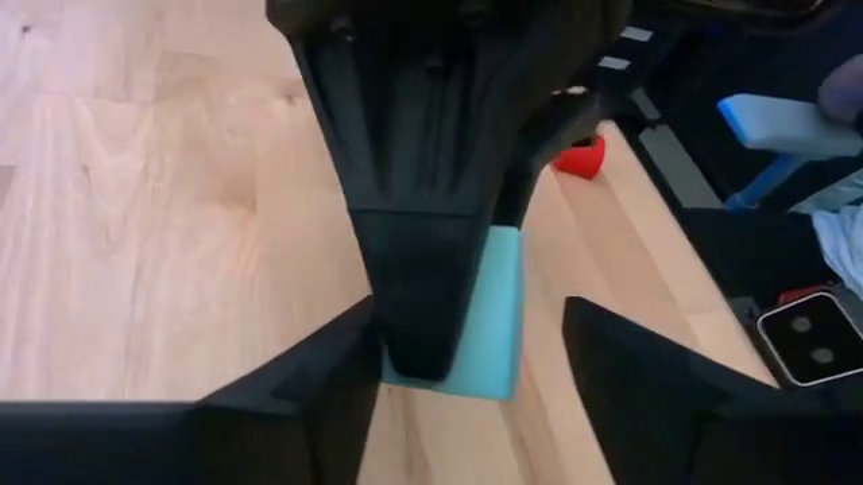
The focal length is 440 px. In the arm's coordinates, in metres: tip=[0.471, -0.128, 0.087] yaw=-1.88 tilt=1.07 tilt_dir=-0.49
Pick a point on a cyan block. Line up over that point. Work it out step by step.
Cyan block: at (483, 375)
Where the gripper would land: (392, 426)
Gap right in the picture ≈ -0.002 m
Gap up in the picture ≈ -0.017 m (as if seen from straight overhead; perspective puts the point's pixel above the landing spot)
Picture right, in the arm's axes = (cos(yaw), sin(yaw)) = (cos(-1.88), sin(-1.88)) = (-0.304, -0.953)
Picture up, in the arm's axes = (-sin(yaw), cos(yaw)) = (0.953, -0.304)
Move = gap right × picture right + gap up × picture up = -0.002 × (-0.304, -0.953) + (-0.017) × (0.953, -0.304) = (-0.016, 0.007) m
Target = tip + move = (0.471, -0.128) + (-0.016, 0.007) = (0.455, -0.121) m
Distance to move = √((-0.016)² + 0.007²) = 0.017 m
Lined up before the move (within 0.02 m)? 0.017 < 0.02, so yes
